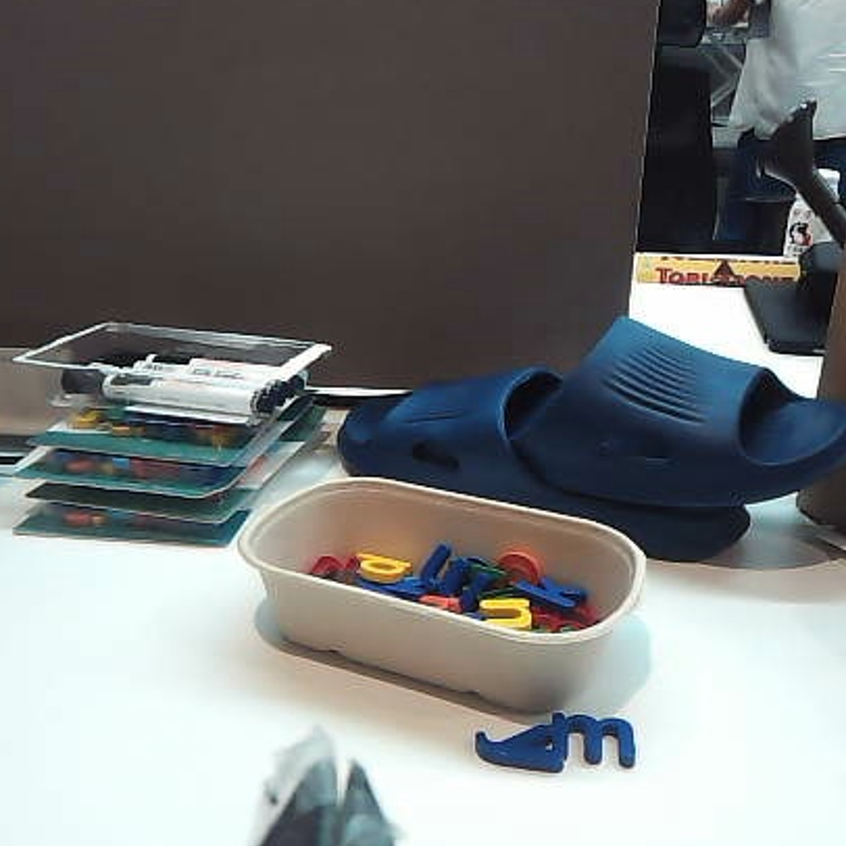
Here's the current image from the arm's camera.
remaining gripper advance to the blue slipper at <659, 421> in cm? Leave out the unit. 38.2
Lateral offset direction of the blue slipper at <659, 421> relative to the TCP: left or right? right
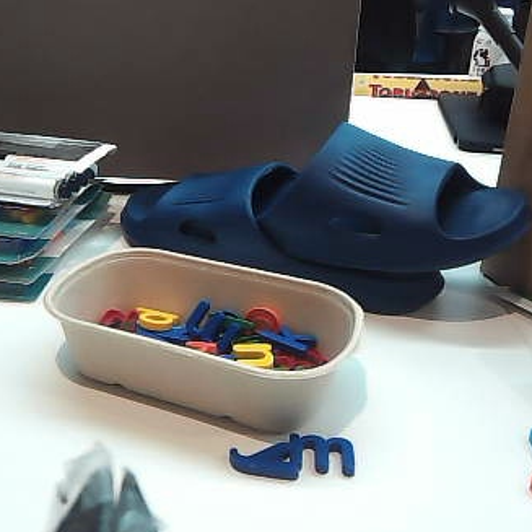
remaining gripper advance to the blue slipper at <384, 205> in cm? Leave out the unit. 37.8
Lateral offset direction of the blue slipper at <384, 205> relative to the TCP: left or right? right
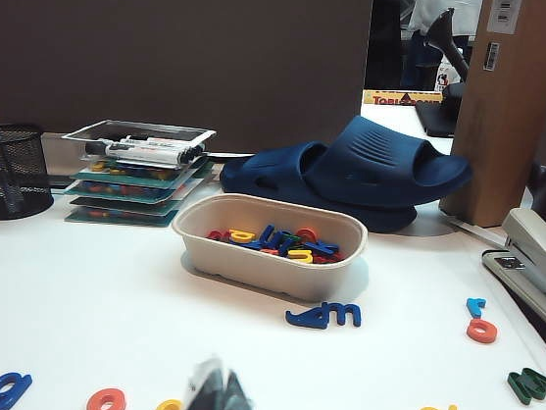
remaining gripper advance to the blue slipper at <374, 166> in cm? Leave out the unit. 39.7
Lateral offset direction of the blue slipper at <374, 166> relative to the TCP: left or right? right
